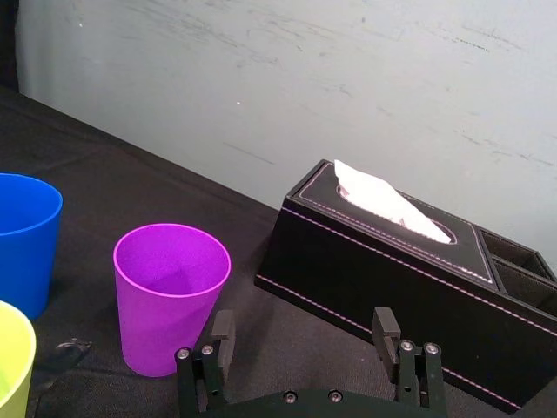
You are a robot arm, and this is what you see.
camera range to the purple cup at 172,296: 167 mm
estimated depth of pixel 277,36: 607 mm
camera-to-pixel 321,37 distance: 584 mm
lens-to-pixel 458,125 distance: 566 mm
